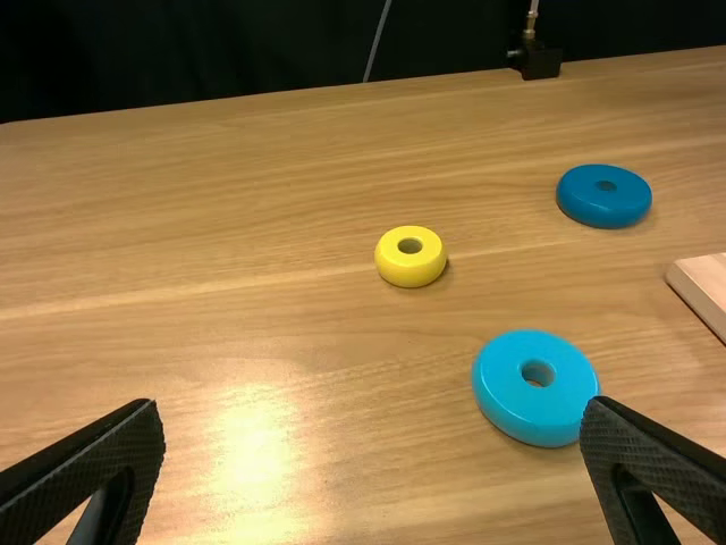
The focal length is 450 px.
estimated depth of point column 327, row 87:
57 centimeters
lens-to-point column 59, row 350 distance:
27 centimeters
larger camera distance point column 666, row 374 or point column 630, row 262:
point column 630, row 262
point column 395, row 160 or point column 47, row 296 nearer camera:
point column 47, row 296
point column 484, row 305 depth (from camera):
28 centimeters
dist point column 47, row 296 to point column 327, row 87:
40 centimeters
